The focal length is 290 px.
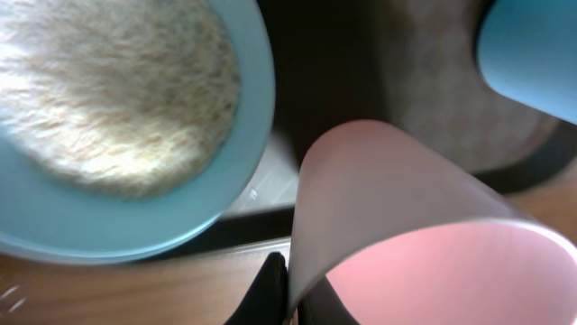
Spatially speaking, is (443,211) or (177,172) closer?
(443,211)

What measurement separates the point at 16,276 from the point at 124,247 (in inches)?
4.06

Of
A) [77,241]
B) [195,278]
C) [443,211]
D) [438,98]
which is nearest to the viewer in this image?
[443,211]

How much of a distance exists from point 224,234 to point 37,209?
8.2cm

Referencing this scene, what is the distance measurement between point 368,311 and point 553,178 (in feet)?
0.492

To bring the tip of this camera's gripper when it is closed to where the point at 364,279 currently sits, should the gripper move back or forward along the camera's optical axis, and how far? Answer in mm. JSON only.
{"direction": "forward", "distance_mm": 25}

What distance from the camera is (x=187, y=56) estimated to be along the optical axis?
12.1 cm

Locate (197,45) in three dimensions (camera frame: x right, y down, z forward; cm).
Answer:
(-3.8, -4.9, 12.1)

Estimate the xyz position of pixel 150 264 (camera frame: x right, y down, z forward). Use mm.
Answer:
(-81, 58, 167)

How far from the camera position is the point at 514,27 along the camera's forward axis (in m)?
0.119

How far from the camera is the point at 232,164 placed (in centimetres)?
11.7

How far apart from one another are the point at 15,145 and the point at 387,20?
0.164 meters

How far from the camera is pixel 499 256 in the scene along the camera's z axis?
0.096 m

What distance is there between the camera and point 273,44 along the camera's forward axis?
13.0 cm

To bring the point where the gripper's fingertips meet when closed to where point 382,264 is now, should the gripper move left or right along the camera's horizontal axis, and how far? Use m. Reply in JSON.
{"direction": "right", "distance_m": 0.040}

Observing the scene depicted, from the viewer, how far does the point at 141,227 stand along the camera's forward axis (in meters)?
0.117

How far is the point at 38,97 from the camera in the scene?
0.367 feet

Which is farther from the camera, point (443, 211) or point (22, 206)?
point (22, 206)

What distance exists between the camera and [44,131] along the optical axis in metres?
0.116

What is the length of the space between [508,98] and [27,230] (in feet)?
0.739

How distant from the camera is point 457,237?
0.368 ft

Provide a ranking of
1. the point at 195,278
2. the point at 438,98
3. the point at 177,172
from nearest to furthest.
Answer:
1. the point at 177,172
2. the point at 438,98
3. the point at 195,278

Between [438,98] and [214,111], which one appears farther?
[438,98]

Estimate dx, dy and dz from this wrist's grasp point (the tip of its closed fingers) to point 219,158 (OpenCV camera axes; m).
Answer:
(-0.030, -0.036, 0.032)

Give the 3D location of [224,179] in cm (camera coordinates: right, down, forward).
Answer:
(-2.6, 0.6, 11.6)

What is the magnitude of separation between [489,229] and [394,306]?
44 millimetres

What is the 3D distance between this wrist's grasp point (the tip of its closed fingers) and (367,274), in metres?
0.044
